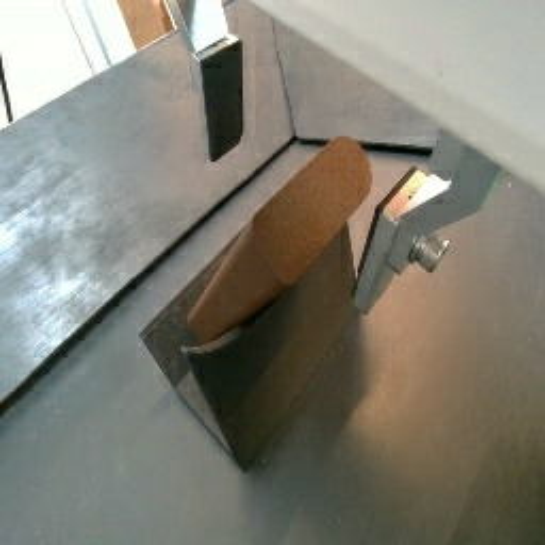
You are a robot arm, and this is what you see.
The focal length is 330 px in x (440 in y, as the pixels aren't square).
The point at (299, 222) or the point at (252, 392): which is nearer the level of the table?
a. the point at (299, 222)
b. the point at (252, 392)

b

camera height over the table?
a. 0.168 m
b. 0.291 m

a

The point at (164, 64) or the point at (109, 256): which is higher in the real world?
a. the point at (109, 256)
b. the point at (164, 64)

b

